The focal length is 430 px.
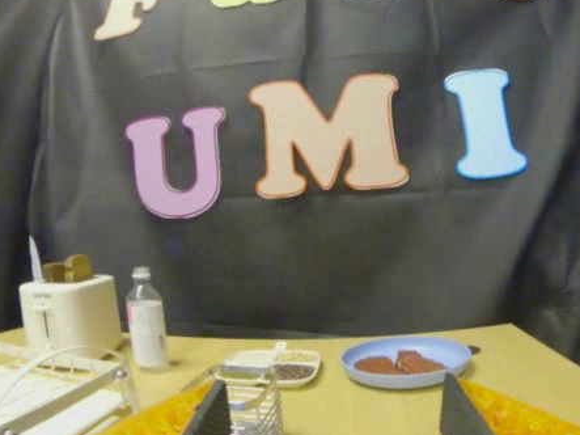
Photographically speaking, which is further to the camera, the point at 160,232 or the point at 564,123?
the point at 160,232

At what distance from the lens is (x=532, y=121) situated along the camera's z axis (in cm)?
88.0

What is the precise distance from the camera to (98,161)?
1.155 meters

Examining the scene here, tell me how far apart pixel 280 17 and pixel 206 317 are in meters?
0.952

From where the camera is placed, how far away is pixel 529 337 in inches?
25.88

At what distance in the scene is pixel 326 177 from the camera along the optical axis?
102.0 cm

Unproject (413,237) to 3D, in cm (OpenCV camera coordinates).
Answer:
(28.4, 5.4, 96.6)

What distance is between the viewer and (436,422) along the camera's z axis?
41.9cm

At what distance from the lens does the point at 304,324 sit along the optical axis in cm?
102.5

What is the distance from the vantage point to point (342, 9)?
1040 mm

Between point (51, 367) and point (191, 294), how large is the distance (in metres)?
0.512

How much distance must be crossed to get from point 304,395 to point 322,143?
68.9cm

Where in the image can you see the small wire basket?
(254, 419)

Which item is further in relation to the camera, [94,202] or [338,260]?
[94,202]

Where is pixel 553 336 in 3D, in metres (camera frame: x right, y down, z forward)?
(0.589, 0.313, 0.807)

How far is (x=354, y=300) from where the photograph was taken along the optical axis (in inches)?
39.23

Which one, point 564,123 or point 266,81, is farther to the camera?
point 266,81

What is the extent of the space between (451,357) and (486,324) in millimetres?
325
